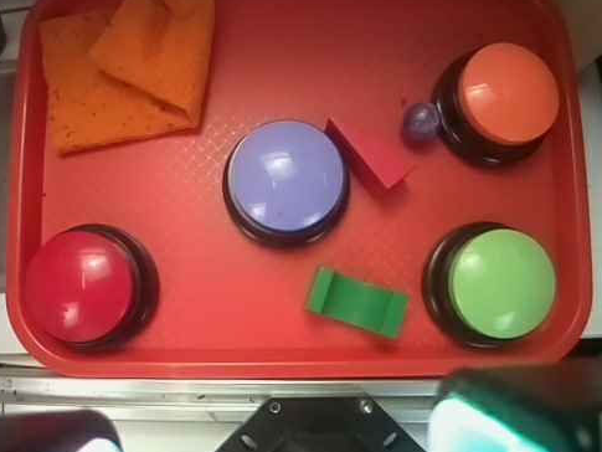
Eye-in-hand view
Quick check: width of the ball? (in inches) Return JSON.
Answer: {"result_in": 1.0}
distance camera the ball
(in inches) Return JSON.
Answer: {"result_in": 10.8}
